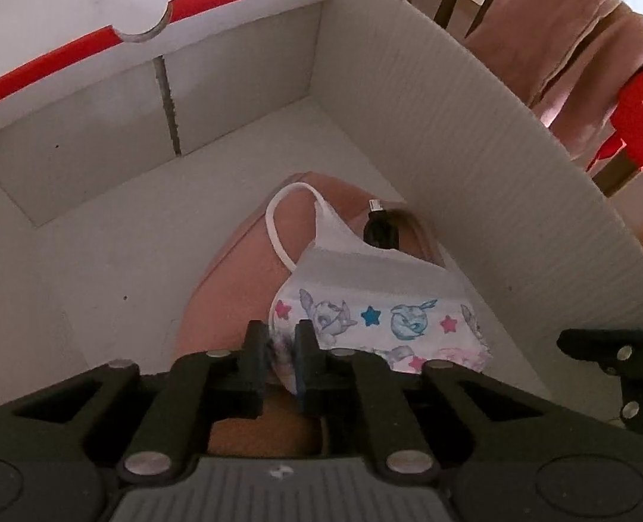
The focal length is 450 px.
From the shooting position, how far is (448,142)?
21.1 centimetres

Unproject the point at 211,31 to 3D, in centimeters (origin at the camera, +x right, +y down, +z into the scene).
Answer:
(-5.3, -11.3, 19.4)

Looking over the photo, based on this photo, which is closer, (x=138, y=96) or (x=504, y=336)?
(x=138, y=96)

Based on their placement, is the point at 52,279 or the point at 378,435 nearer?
the point at 378,435

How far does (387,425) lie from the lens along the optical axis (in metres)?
0.072

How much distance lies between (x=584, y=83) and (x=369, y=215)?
40.2cm

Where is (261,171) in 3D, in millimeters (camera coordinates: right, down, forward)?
(-35, -53, 261)

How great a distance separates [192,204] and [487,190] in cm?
16.0

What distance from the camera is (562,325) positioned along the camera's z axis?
19.7 cm

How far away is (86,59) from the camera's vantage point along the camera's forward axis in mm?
158

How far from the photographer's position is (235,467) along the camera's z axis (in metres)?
0.060

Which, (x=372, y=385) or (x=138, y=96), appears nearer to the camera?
(x=372, y=385)

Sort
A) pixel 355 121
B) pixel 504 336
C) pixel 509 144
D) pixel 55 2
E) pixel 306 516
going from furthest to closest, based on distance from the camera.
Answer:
pixel 55 2 > pixel 355 121 > pixel 504 336 > pixel 509 144 > pixel 306 516

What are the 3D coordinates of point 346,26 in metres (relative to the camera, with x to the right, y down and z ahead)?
(0.016, -0.129, 0.223)

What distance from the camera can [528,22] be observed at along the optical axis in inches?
17.47

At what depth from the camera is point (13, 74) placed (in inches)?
5.44

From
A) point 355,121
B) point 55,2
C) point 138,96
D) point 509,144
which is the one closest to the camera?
point 509,144

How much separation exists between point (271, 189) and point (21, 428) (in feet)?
0.691

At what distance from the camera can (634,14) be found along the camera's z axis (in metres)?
0.362

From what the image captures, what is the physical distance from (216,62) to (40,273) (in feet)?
0.481

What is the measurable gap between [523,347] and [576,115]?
1.254ft

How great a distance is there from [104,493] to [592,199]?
0.583 ft

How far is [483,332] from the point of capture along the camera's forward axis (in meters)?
0.232
